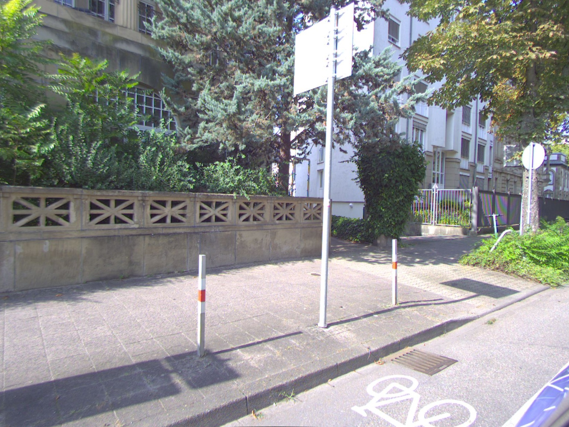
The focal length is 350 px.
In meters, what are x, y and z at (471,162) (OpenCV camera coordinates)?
(16.18, -4.27, 30.92)

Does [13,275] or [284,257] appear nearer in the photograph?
[13,275]

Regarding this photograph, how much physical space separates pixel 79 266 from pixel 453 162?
29263mm

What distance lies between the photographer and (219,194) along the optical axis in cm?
676

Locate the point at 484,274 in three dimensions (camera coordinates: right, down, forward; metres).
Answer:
(4.28, 1.25, 7.69)

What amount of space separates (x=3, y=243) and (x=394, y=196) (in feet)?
29.7

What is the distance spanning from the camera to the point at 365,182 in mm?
11261

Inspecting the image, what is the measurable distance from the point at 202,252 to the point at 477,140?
104 ft

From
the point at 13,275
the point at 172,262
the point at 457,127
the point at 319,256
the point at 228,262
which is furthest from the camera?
the point at 457,127

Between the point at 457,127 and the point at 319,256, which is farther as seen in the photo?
the point at 457,127

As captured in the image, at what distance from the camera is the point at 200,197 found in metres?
6.52

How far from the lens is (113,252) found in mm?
5475

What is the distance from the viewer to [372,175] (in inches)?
410

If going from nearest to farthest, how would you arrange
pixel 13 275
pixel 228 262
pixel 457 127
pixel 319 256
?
pixel 13 275
pixel 228 262
pixel 319 256
pixel 457 127

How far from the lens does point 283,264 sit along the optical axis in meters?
7.30

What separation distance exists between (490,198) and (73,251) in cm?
1811

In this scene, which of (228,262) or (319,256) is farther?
(319,256)

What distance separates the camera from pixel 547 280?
7371 mm

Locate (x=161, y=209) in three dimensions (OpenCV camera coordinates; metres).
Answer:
(-2.12, -0.06, 6.03)

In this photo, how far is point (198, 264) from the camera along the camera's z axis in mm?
6505

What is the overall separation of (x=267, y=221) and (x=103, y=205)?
3.34 meters

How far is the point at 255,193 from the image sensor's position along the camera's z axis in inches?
316

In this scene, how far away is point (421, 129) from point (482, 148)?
11.7m
